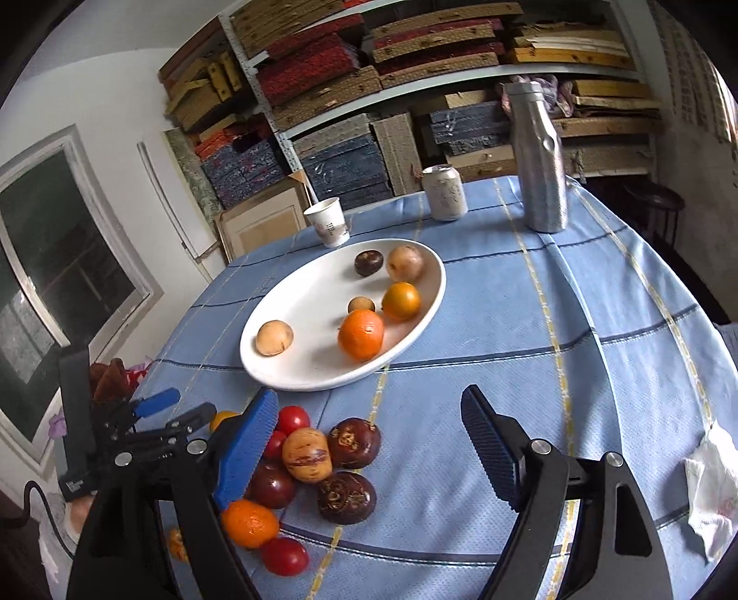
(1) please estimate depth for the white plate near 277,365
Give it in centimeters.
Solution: Depth: 30.6 cm.
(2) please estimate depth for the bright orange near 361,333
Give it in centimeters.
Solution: Depth: 24.2 cm.
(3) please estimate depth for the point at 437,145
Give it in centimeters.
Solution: Depth: 111.5 cm.
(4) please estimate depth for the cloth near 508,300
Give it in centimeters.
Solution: Depth: 26.9 cm.
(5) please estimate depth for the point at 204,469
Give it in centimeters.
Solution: Depth: 6.4 cm.
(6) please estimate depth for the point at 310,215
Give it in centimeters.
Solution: Depth: 49.5 cm.
